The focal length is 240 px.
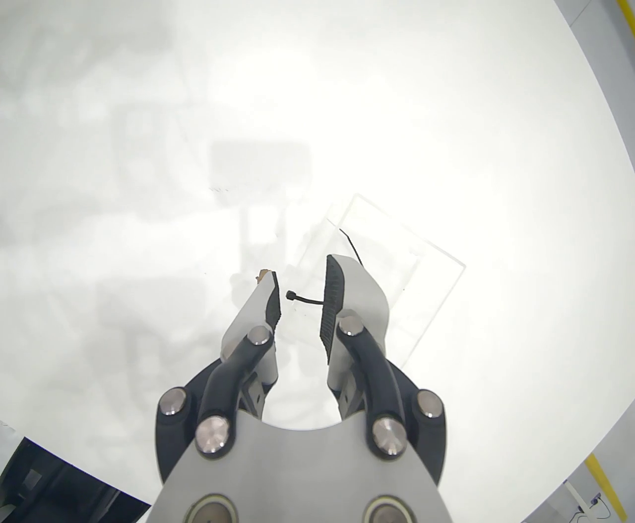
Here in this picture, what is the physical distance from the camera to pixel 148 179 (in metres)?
0.161

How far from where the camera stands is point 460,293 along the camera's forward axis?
0.221m

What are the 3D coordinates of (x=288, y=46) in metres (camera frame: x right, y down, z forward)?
(-0.017, -0.141, 0.165)

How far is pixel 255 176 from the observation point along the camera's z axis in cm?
17.3

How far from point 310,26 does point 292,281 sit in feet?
0.604

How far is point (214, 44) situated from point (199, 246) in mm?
136

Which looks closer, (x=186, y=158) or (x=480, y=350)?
(x=186, y=158)

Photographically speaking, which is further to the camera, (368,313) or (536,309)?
(536,309)

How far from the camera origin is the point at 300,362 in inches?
7.92

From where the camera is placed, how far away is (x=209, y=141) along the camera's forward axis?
0.540 feet

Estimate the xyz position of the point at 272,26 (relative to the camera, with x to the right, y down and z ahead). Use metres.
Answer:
(-0.029, -0.153, 0.161)

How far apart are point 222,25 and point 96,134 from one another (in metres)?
0.111

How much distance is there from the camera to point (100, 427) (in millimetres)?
180

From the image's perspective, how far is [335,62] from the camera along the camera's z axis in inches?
6.78

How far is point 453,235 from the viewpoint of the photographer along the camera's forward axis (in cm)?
21.0

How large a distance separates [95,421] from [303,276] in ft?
0.669

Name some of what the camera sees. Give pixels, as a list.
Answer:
- clear sheet (416,282)

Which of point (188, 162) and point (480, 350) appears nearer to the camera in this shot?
point (188, 162)
